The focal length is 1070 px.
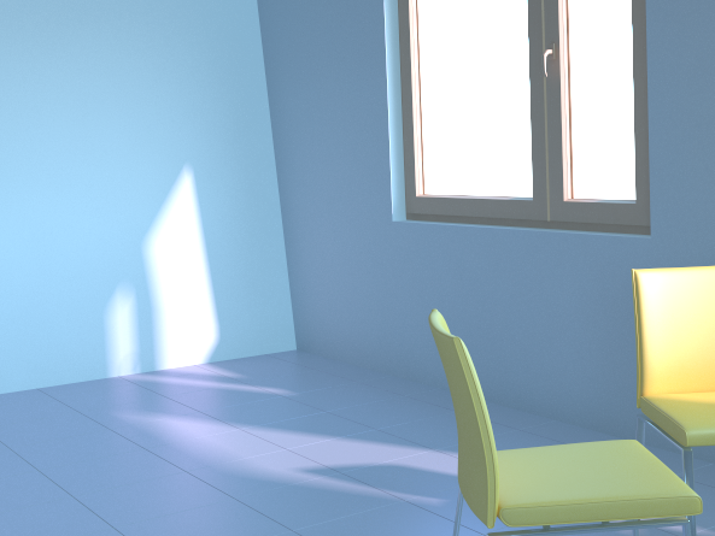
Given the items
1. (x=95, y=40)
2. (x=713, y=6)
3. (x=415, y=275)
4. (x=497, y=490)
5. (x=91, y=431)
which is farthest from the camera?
(x=95, y=40)

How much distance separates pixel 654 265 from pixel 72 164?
9.16ft

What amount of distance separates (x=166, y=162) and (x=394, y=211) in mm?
1250

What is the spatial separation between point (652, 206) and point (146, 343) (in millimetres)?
2661

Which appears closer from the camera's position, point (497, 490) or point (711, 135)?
point (497, 490)

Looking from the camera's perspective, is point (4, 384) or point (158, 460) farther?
point (4, 384)

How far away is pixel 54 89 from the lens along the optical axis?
5.00 metres

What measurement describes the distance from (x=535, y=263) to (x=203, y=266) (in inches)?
77.1

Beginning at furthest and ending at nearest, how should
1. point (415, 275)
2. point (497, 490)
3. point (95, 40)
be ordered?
point (95, 40)
point (415, 275)
point (497, 490)

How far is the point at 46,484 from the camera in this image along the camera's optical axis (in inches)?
138

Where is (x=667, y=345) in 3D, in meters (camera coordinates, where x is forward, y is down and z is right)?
(2.87, 0.20, 0.83)

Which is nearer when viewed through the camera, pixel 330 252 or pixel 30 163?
pixel 30 163

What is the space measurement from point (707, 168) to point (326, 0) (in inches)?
91.6

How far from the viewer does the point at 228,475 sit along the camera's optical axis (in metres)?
3.54

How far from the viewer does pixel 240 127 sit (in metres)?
5.53

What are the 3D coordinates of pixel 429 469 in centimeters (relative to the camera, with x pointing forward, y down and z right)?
(352, 66, 24)

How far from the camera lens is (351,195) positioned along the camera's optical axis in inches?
199

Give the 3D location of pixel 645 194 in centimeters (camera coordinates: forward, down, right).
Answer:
(364, -25, 98)

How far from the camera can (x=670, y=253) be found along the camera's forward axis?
3513mm

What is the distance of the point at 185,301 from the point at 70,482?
1.85 m

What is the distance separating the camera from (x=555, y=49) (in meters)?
3.92

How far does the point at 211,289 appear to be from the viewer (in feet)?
17.7

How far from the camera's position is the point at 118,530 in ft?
10.1
